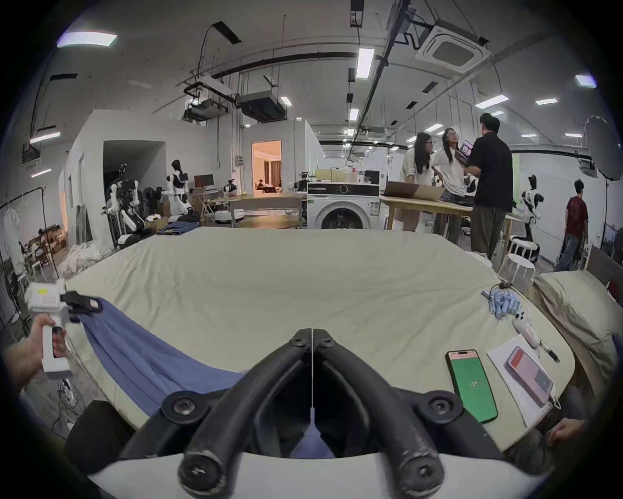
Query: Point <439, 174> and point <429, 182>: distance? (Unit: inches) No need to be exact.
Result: 10
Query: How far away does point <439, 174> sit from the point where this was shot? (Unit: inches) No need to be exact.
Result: 69
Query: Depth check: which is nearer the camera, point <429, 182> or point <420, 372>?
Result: point <420, 372>
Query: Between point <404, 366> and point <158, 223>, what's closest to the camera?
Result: point <404, 366>
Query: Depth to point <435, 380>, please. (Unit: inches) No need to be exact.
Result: 8
